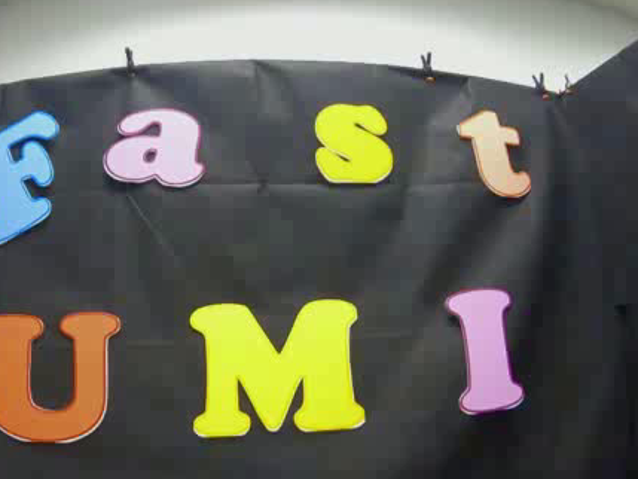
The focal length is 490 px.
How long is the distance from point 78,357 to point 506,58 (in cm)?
148.6

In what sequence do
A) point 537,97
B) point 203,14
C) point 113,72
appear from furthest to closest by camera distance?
point 203,14
point 537,97
point 113,72

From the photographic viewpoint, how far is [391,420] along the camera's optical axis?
2.803ft

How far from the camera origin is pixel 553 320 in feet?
3.098

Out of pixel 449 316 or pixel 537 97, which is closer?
pixel 449 316

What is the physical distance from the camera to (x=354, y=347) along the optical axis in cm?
91.4

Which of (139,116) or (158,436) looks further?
(139,116)

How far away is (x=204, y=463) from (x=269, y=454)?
0.417 feet

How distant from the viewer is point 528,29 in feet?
4.548

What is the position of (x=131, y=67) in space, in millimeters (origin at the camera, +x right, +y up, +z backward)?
(-426, 506, -1051)

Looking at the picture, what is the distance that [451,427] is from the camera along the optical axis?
0.850m

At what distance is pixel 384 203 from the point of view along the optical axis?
1.035 meters

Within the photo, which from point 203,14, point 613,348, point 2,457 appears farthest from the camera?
point 203,14

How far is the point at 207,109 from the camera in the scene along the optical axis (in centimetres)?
105.0

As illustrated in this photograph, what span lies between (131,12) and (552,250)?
1443 millimetres

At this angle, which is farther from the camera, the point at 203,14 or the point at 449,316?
the point at 203,14

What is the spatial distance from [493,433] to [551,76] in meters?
1.183

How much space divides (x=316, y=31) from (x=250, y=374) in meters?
1.091

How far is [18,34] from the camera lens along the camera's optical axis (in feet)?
4.080

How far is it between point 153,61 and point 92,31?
415 mm

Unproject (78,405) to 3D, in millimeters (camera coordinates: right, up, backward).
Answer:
(-444, -342, -748)

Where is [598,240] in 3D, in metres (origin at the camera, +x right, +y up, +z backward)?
(0.666, 0.037, -0.994)

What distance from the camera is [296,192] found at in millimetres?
1006
